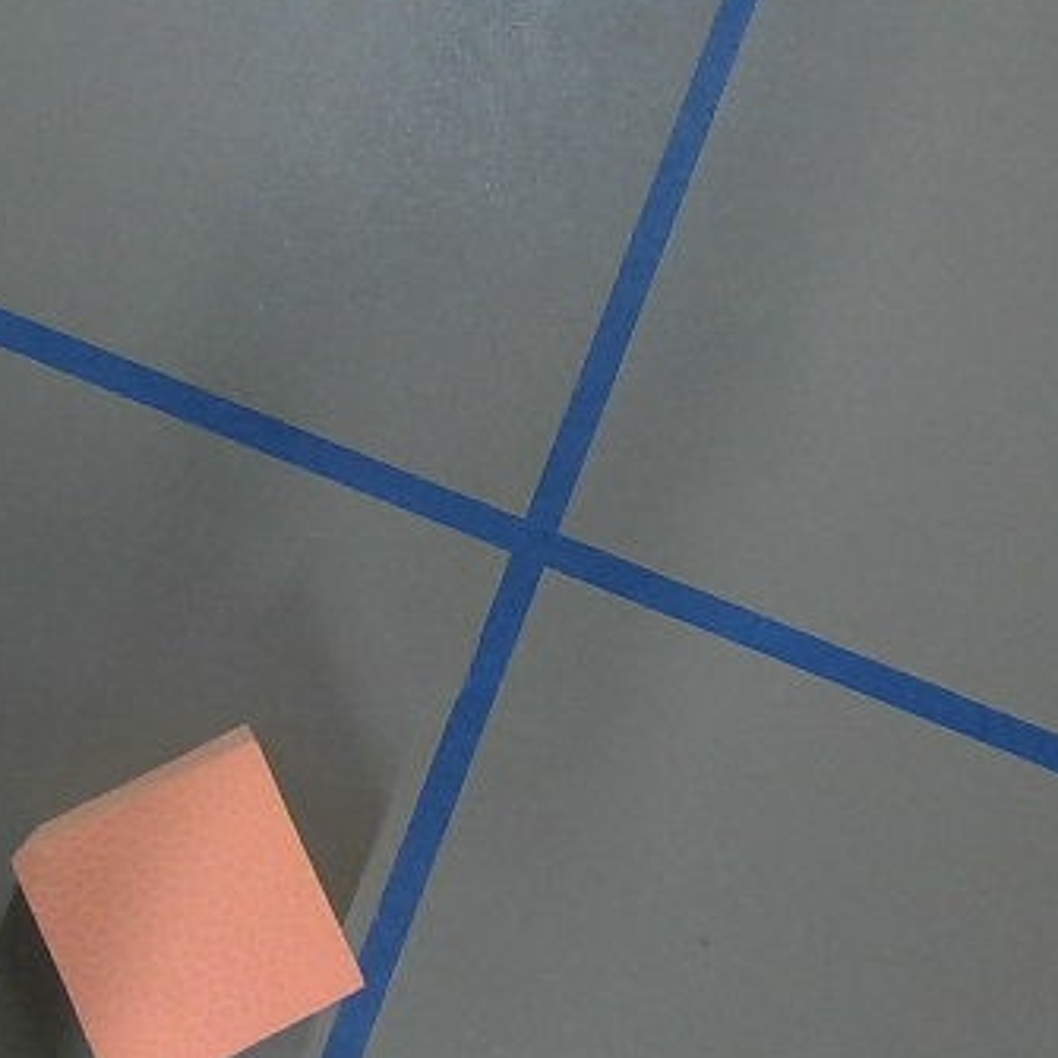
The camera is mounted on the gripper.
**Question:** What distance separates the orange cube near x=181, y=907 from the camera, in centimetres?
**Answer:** approx. 32.6 cm

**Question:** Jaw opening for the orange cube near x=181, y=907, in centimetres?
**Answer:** approx. 5.9 cm

